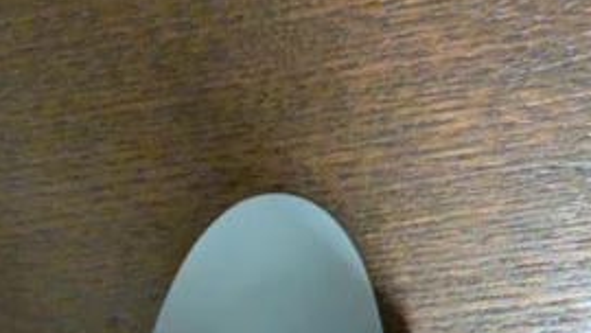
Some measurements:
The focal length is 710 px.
What depth would a depth sensor at the camera report for the spot at pixel (x=62, y=213)? Use cm. Reply in plain English.
Answer: The depth of the spot at pixel (x=62, y=213) is 10.2cm.
i need the depth for the spot at pixel (x=360, y=211)
Use cm. Reply in plain English.
Answer: The depth of the spot at pixel (x=360, y=211) is 9.9cm.
how far apart the spot at pixel (x=213, y=95) and the spot at pixel (x=335, y=283)
Use cm. Reply in plain English.
Answer: The distance separating the spot at pixel (x=213, y=95) and the spot at pixel (x=335, y=283) is roughly 3.0cm.
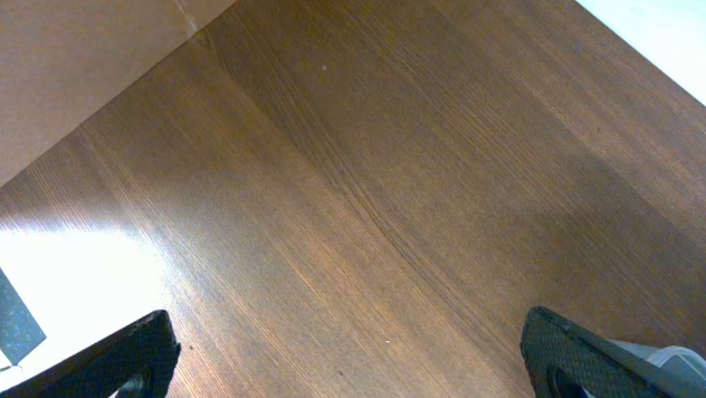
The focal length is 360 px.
What depth would a depth sensor at the camera report for the spot at pixel (x=536, y=57)? Use cm. Reply in plain English.
Answer: The depth of the spot at pixel (x=536, y=57) is 48.5cm.
i need the depth for the spot at pixel (x=73, y=258)
Use cm. Reply in plain English.
Answer: The depth of the spot at pixel (x=73, y=258) is 45.7cm.
how far apart the spot at pixel (x=536, y=57) and the spot at pixel (x=73, y=258)
Use cm. Reply in plain English.
Answer: The distance separating the spot at pixel (x=536, y=57) and the spot at pixel (x=73, y=258) is roughly 66.0cm.
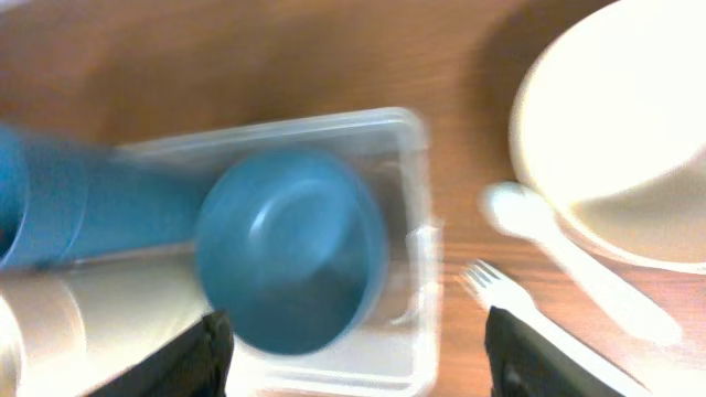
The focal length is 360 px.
What depth would a depth sensor at the camera report for the spot at pixel (x=267, y=15)? Use cm. Reply in plain English.
Answer: The depth of the spot at pixel (x=267, y=15) is 38.9cm.
i need the depth for the spot at pixel (x=653, y=251)
Use cm. Reply in plain English.
Answer: The depth of the spot at pixel (x=653, y=251) is 22.3cm.
how far apart the spot at pixel (x=653, y=251) and the spot at pixel (x=198, y=124)
Use cm. Reply in plain English.
Answer: The distance separating the spot at pixel (x=653, y=251) and the spot at pixel (x=198, y=124) is roughly 43.0cm.
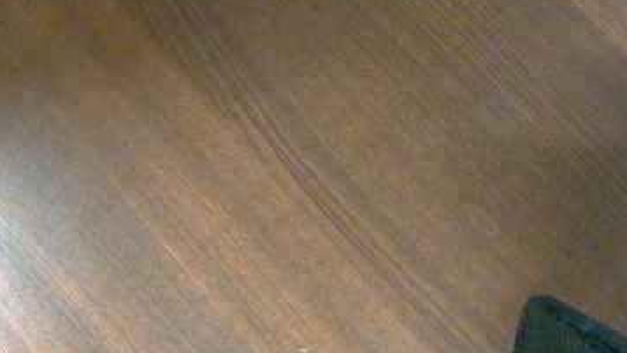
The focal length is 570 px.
What depth would a depth sensor at the camera report for the spot at pixel (x=576, y=116)? Use cm. Reply in plain English.
Answer: The depth of the spot at pixel (x=576, y=116) is 47.1cm.
i need the depth for the spot at pixel (x=53, y=41)
Use cm. Reply in plain English.
Answer: The depth of the spot at pixel (x=53, y=41) is 44.8cm.
how far apart the spot at pixel (x=420, y=180) and the spot at pixel (x=582, y=239)
Use cm. Reply in plain English.
Answer: The distance separating the spot at pixel (x=420, y=180) and the spot at pixel (x=582, y=239) is roughly 12.8cm.
